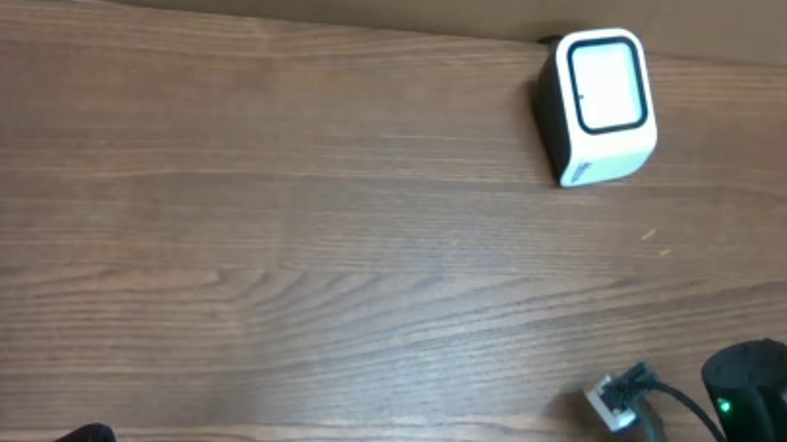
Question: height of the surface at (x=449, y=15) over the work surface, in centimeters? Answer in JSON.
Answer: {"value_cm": 2.2}

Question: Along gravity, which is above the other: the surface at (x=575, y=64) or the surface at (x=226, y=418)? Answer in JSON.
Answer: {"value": "surface at (x=575, y=64)"}

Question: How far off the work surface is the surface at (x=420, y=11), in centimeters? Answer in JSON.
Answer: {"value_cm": 2.4}

